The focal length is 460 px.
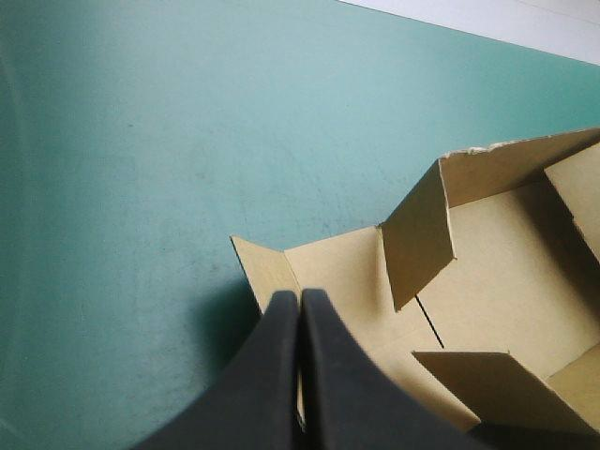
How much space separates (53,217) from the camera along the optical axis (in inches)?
13.34

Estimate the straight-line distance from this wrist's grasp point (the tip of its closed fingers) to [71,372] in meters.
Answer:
0.234

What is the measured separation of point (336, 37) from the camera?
593 mm

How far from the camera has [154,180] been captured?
1.266ft

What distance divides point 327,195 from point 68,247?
22.7 cm

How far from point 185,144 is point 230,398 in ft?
1.203

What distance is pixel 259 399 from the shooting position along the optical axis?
71mm

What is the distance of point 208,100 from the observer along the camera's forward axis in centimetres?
45.6

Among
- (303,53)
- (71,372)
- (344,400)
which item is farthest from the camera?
(303,53)

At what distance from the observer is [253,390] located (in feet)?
0.240

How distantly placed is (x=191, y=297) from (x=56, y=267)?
0.307 feet

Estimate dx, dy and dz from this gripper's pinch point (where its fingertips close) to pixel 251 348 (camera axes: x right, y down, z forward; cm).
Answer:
(-1.0, -0.4, -3.3)

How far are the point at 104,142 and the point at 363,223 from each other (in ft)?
0.791

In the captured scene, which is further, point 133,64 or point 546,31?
point 546,31

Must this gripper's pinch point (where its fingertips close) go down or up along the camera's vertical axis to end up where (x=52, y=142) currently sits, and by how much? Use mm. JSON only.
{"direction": "up", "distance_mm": 79}

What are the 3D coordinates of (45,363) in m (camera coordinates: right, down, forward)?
(-0.155, 0.100, 0.289)

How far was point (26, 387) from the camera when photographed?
279 millimetres

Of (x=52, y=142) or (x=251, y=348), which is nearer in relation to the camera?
(x=251, y=348)

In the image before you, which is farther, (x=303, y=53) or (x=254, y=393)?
(x=303, y=53)

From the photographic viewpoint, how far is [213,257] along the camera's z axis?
0.368 meters

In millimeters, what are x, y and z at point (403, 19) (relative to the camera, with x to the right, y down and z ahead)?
(156, -267, 680)

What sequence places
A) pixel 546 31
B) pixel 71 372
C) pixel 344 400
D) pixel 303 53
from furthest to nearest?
pixel 546 31 > pixel 303 53 > pixel 71 372 > pixel 344 400

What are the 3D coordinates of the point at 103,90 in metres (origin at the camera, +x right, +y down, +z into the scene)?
(-0.171, -0.099, 0.416)

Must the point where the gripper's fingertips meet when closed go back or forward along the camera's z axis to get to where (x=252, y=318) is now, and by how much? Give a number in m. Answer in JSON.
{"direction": "forward", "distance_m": 0.233}

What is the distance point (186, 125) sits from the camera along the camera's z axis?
1.408 feet

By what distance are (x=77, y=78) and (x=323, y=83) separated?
0.847ft

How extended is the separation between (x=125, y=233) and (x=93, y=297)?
0.053m
